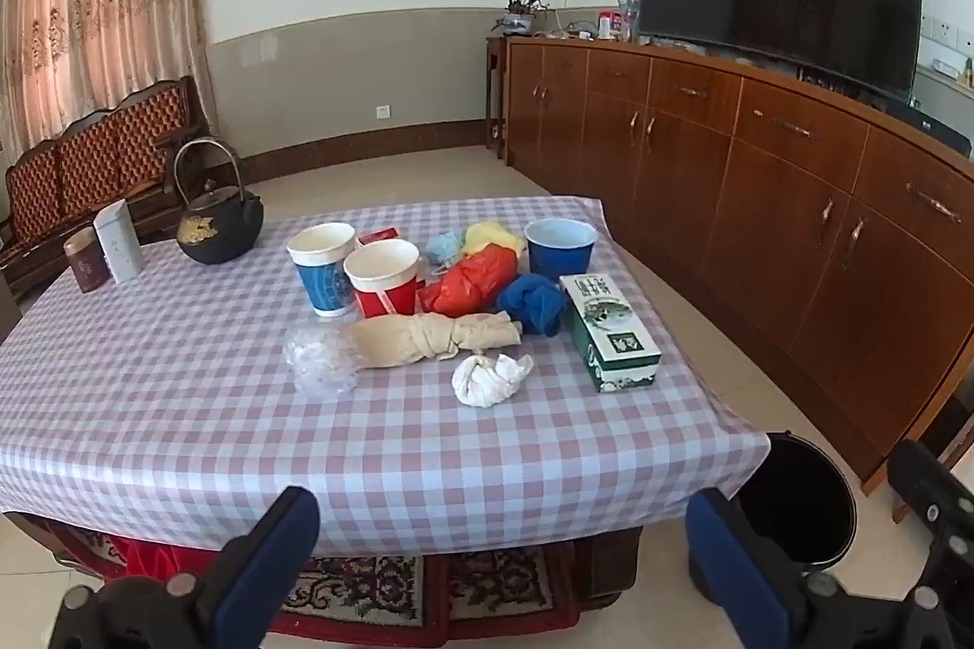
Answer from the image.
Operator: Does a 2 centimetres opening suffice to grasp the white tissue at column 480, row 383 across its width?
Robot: No.
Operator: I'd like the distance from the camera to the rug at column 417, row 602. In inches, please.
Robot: 21.1 inches, roughly.
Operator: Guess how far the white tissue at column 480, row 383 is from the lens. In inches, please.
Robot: It's 13.4 inches away.
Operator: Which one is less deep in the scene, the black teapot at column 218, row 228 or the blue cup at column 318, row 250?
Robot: The nearer one is the blue cup.
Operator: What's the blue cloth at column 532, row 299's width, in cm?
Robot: Looks like 5.9 centimetres.
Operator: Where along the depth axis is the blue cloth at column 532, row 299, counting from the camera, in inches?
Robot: 14.7 inches, roughly.
